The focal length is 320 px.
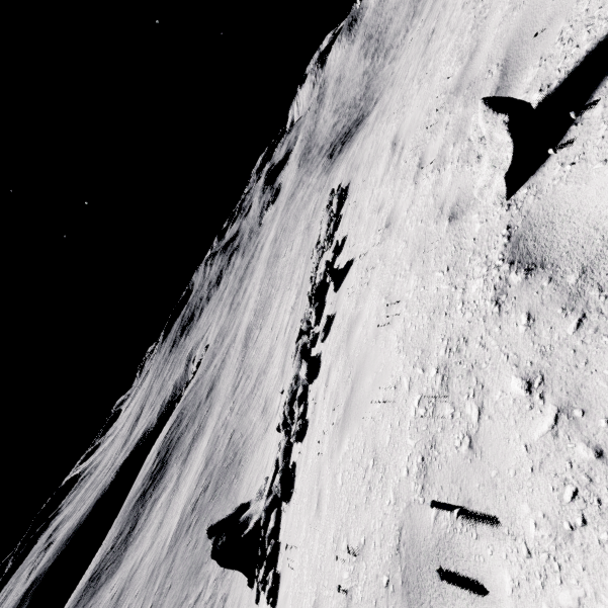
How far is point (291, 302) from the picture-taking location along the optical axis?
95.3 feet

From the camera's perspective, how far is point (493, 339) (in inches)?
81.6

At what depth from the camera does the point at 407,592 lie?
81.6 inches

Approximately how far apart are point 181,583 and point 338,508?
25560 mm

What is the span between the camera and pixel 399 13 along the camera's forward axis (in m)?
62.0

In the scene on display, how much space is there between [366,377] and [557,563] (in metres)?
2.98

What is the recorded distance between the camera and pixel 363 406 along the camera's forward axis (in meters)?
3.99

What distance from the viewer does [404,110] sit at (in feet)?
29.1

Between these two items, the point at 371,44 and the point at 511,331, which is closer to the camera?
the point at 511,331

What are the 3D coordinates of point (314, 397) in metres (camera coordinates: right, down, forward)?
(0.26, 2.25, 7.83)

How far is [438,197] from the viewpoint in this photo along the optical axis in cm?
390

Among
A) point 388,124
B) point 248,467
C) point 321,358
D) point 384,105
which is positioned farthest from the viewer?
point 248,467

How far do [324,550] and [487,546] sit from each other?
2864mm

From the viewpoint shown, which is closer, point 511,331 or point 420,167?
point 511,331

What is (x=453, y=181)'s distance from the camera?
3601 millimetres

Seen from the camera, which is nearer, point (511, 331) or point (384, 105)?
point (511, 331)

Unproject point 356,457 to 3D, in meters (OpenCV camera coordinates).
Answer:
(0.60, 1.73, 3.66)

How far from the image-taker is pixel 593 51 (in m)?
2.06

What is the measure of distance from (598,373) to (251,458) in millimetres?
23025

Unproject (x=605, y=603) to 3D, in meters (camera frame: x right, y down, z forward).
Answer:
(1.02, 1.01, 1.08)

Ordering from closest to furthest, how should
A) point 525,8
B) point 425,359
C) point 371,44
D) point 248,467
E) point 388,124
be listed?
point 425,359
point 525,8
point 388,124
point 248,467
point 371,44

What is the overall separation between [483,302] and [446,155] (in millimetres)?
2694

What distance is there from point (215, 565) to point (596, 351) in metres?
23.6
